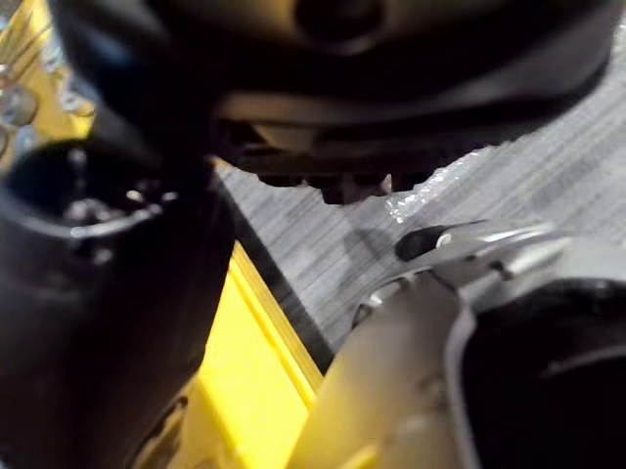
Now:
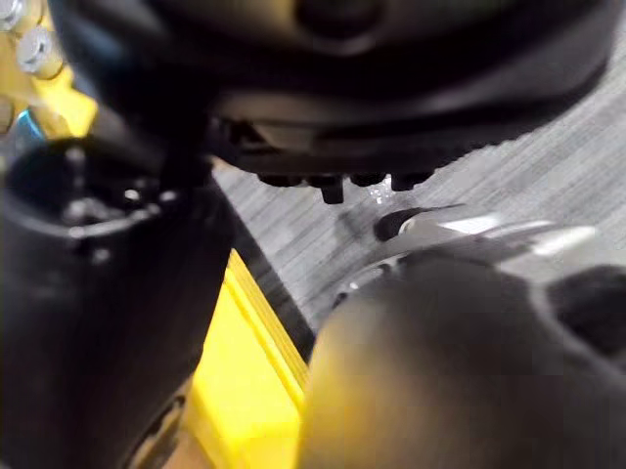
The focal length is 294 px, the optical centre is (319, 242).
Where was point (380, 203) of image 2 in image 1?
[400, 223]
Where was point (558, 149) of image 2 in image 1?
[581, 162]
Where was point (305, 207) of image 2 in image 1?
[325, 229]
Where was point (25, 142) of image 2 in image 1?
hidden
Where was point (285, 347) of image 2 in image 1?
[310, 373]
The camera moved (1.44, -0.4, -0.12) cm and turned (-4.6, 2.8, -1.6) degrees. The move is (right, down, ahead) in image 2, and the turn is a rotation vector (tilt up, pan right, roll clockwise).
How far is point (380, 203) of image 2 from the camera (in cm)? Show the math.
Same point in image 1: (400, 223)
Lens distortion: small
With the camera's turn undone = (400, 223) rotated by (4.6, -2.8, 1.6) degrees = (386, 202)
Parallax in x = 386 - 380 = 6 px, too small to triangulate
Depth ≈ 63.1 cm
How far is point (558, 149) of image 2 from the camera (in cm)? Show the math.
Same point in image 1: (581, 162)
Lens distortion: small
With the camera's turn undone = (581, 162) rotated by (4.6, -2.8, 1.6) degrees = (564, 147)
Parallax in x = 564 - 558 = 6 px, too small to triangulate
Depth ≈ 53.9 cm
